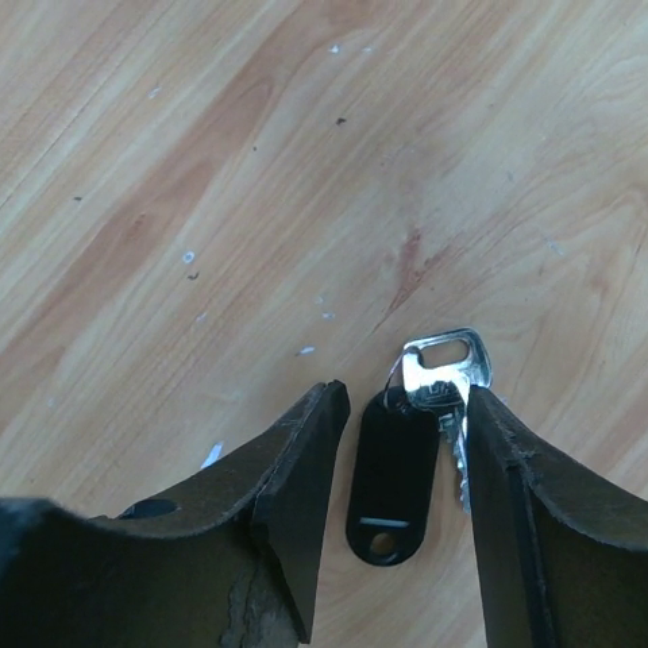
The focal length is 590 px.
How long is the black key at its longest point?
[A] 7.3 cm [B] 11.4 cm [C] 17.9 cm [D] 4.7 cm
D
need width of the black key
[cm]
2.2 cm.
